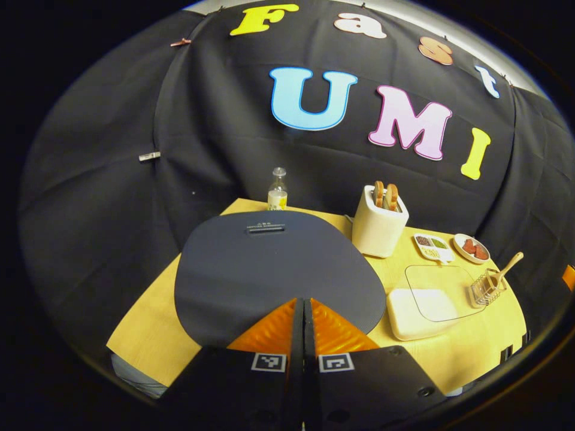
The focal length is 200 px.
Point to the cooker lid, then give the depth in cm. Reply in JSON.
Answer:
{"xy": [280, 269], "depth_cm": 19.0}

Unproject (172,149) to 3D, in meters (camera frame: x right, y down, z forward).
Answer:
(-0.509, -0.324, 0.683)

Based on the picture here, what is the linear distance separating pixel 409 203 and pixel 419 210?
0.070m

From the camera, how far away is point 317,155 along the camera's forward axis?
26.22 inches

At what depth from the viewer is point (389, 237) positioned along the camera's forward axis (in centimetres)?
45.6

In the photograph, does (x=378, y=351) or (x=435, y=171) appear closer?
(x=378, y=351)

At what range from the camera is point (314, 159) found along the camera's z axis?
674 millimetres

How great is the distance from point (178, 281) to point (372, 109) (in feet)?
2.565

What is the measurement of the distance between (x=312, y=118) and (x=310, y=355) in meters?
0.723

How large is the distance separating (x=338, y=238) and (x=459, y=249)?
66.3 cm

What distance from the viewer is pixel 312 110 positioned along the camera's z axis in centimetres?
59.5

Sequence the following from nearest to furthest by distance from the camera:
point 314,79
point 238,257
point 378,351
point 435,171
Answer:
point 378,351 → point 238,257 → point 314,79 → point 435,171

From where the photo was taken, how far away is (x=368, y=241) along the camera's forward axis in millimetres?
482

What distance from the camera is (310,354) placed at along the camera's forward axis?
69 mm

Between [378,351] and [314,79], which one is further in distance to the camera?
[314,79]

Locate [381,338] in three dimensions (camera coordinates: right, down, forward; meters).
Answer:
(0.172, 0.266, 0.259)

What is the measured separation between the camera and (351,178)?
68.6 cm

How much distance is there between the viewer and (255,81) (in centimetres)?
55.9
